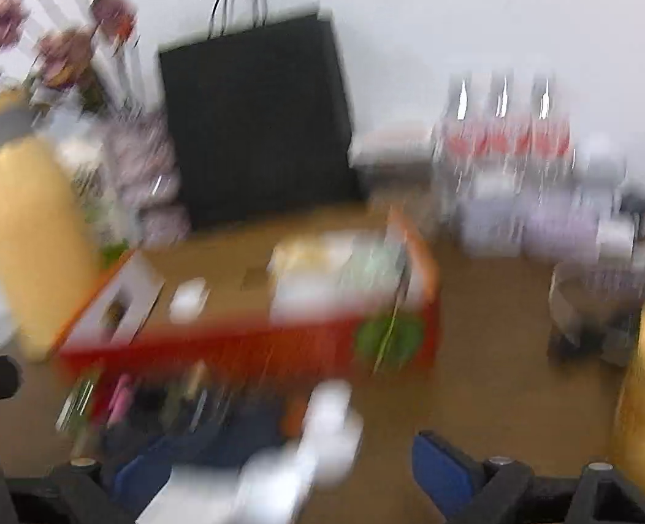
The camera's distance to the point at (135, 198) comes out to 25 inches.
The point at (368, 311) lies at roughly 12 inches from the camera.
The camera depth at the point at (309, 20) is 20 inches.
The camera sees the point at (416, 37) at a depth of 23 inches.
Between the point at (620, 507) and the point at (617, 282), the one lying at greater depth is the point at (617, 282).
